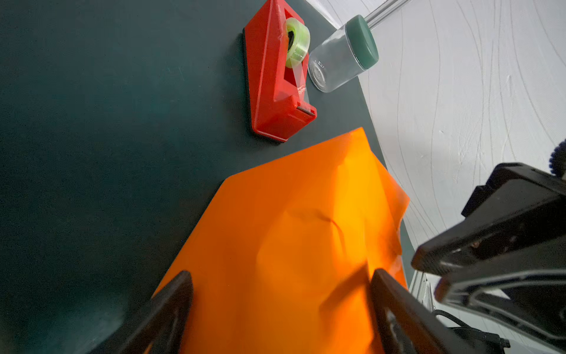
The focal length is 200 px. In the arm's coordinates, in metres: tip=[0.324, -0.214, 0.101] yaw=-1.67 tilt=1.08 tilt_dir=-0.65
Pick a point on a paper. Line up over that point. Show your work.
Paper: at (291, 239)
Going straight down, the gripper lands at: (278, 285)
Error right in the image ≈ -0.007 m (measured in the arm's xy plane; from this camera angle, the point appears right of the landing spot)
Error up in the image ≈ 0.018 m
Image right, in the arm's axes = (cos(yaw), sin(yaw)) = (cos(-1.67), sin(-1.67)) = (-0.099, -0.995)
Image up, in the arm's axes = (-sin(yaw), cos(yaw)) = (0.995, -0.099)
Move = error right · image right + error up · image up = -0.007 · (-0.099, -0.995) + 0.018 · (0.995, -0.099) = (0.019, 0.005) m
Target = tip + move = (0.324, -0.214) + (0.019, 0.005) = (0.343, -0.209) m
Length of the move = √(0.019² + 0.005²) = 0.01965 m
Already lined up (within 0.02 m)? 0.01965 < 0.02, so yes
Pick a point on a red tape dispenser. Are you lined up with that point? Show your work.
Red tape dispenser: at (276, 85)
Going straight down, the gripper lands at: (278, 285)
Error right in the image ≈ 0.046 m
Error up in the image ≈ 0.178 m
Image right, in the arm's axes = (cos(yaw), sin(yaw)) = (cos(-1.67), sin(-1.67)) = (-0.099, -0.995)
Image up, in the arm's axes = (-sin(yaw), cos(yaw)) = (0.995, -0.099)
Move = error right · image right + error up · image up = 0.046 · (-0.099, -0.995) + 0.178 · (0.995, -0.099) = (0.173, -0.063) m
Target = tip + move = (0.324, -0.214) + (0.173, -0.063) = (0.497, -0.277) m
Length of the move = √(0.173² + (-0.063)²) = 0.184 m
Lined up (within 0.02 m)? 0.184 ≥ 0.02, so no
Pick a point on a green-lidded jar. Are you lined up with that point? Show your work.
Green-lidded jar: at (340, 52)
Going straight down, the gripper lands at: (278, 285)
Error right in the image ≈ 0.176 m
Error up in the image ≈ 0.319 m
Image right, in the arm's axes = (cos(yaw), sin(yaw)) = (cos(-1.67), sin(-1.67)) = (-0.099, -0.995)
Image up, in the arm's axes = (-sin(yaw), cos(yaw)) = (0.995, -0.099)
Move = error right · image right + error up · image up = 0.176 · (-0.099, -0.995) + 0.319 · (0.995, -0.099) = (0.300, -0.207) m
Target = tip + move = (0.324, -0.214) + (0.300, -0.207) = (0.624, -0.421) m
Length of the move = √(0.300² + (-0.207)²) = 0.364 m
Lined up (within 0.02 m)? 0.364 ≥ 0.02, so no
